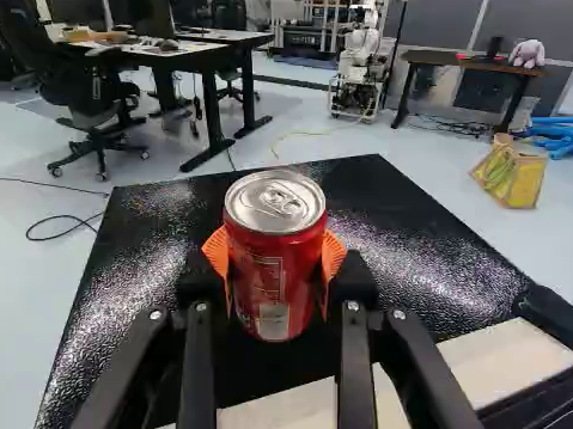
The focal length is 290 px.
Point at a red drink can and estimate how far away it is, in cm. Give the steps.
Position in the image: (262, 276)
Endpoints: (230, 255), (319, 255)
Apparent size = 319 − 230 = 89 px
Real size ≈ 5.0 cm
Depth = focal length × real size ÷ apparent size = 290 × 5.0 ÷ 89 = 16.3 cm
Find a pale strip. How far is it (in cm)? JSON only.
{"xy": [516, 357], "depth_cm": 23.5}
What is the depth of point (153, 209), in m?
0.395
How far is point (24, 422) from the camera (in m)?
0.813
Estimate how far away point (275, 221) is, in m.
0.148
